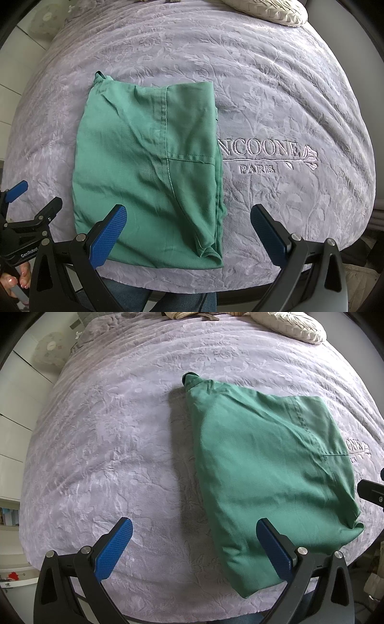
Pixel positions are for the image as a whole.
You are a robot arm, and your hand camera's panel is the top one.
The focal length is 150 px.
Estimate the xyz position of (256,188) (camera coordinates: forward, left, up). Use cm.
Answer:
(18.1, -9.0, -3.5)

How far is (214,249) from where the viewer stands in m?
0.16

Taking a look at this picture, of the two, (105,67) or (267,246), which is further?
(105,67)

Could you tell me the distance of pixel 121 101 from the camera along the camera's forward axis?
0.661 ft

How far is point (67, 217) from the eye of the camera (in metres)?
0.20

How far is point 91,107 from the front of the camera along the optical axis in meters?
0.20

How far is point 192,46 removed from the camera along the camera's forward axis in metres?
0.24

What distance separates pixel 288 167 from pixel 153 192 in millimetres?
193

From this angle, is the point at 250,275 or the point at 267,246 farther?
the point at 250,275

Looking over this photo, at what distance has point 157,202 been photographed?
0.17m

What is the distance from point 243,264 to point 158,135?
21.6 cm

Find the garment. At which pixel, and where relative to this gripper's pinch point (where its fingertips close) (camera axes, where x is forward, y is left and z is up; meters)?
(146,165), offset (0.049, 0.054, 0.033)

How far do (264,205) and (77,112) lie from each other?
41.0 cm

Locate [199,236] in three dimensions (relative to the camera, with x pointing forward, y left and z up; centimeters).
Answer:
(15.0, -1.1, -8.2)

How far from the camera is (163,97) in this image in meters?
0.19

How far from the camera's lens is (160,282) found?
6.94 inches

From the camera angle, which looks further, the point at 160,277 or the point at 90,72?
the point at 90,72

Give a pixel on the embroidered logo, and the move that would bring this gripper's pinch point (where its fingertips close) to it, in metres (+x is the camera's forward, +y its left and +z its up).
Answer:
[266, 156], offset (0.062, -0.110, 0.046)

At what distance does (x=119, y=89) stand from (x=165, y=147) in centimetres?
14.1
